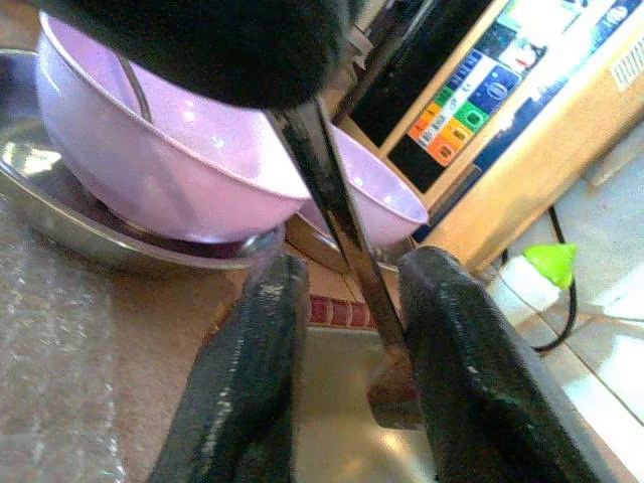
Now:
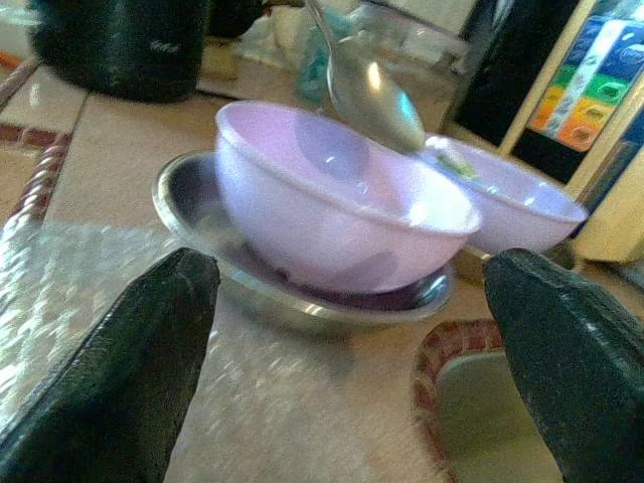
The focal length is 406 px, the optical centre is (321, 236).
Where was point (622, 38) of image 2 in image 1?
[491, 74]
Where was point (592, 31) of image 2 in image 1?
[471, 62]
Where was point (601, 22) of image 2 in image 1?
[479, 56]
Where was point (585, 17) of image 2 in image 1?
[468, 48]
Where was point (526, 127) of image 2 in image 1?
[405, 133]
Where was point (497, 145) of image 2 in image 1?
[378, 146]
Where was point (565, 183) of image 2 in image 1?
[423, 192]
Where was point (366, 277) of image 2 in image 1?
[185, 222]
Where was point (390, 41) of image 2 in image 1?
hidden
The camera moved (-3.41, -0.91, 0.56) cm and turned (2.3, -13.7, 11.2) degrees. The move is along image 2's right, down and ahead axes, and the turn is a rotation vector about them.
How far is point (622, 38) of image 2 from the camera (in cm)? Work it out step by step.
Same point in image 1: (491, 74)
Lens distortion: small
Corrected for the turn = (491, 74) rotated by (-2.3, 13.7, -11.2) degrees = (575, 29)
Parallax in x = 575 - 622 = -47 px
Pixels from centre = 575 - 321 = 254 px
Depth = (focal length * move right - pixels from centre * move ahead) / parallax = (406 * (-3.41) - 254 * 0.56) / (-47) = (-1384.46 - 142.24) / (-47) = -1526.7 / (-47) = 32.5 cm
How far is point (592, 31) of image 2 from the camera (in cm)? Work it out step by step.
Same point in image 1: (471, 62)
Lens distortion: small
Corrected for the turn = (471, 62) rotated by (-2.3, 13.7, -11.2) degrees = (548, 24)
Parallax in x = 548 - 592 = -44 px
Pixels from centre = 548 - 321 = 227 px
Depth = (focal length * move right - pixels from centre * move ahead) / parallax = (406 * (-3.41) - 227 * 0.56) / (-44) = (-1384.46 - 127.12) / (-44) = -1511.58 / (-44) = 34.4 cm
